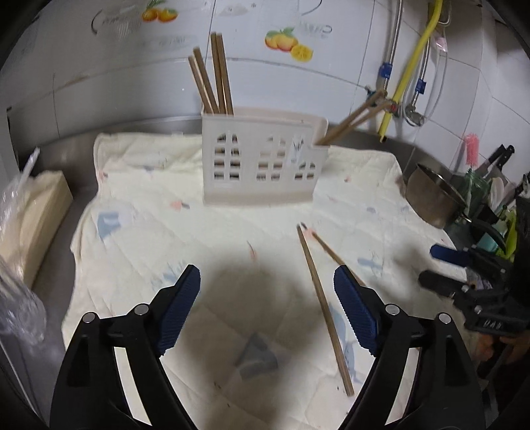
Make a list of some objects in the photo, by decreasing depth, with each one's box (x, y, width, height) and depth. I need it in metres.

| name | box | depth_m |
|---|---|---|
| metal saucepan | [406, 164, 99, 88] | 0.344 |
| wooden chopstick | [315, 89, 71, 57] | 0.278 |
| white plastic basket | [202, 108, 126, 96] | 0.269 |
| wooden chopstick | [210, 32, 17, 82] | 0.219 |
| wooden chopstick | [216, 33, 18, 82] | 0.210 |
| white quilted mat | [63, 134, 402, 296] | 0.162 |

